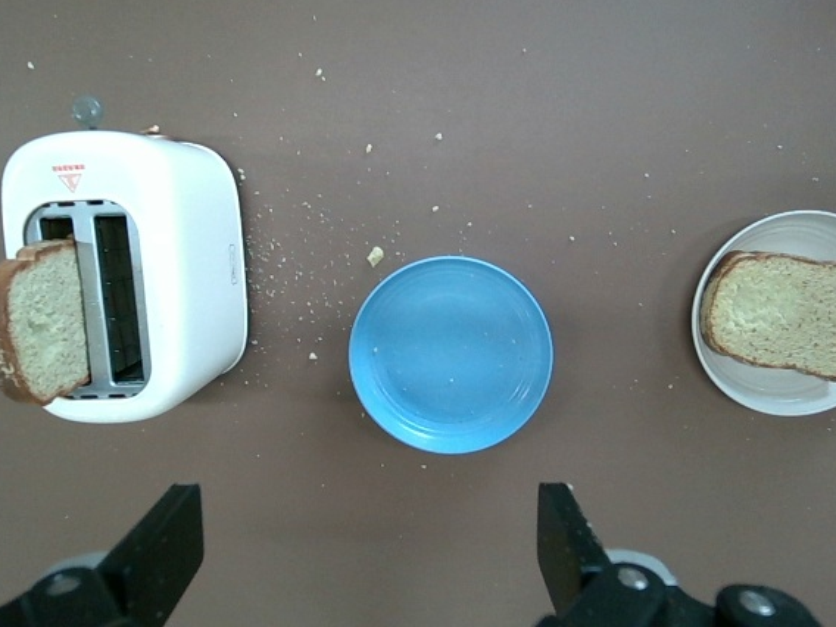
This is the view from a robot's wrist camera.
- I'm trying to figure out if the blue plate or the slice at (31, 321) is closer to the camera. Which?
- the slice
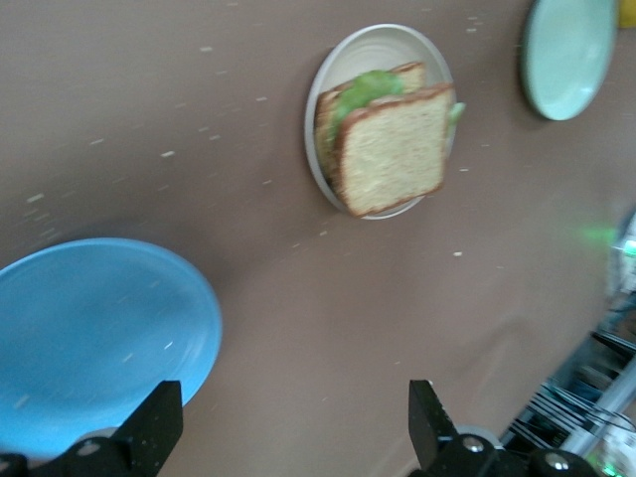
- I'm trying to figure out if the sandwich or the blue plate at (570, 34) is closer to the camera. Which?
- the sandwich
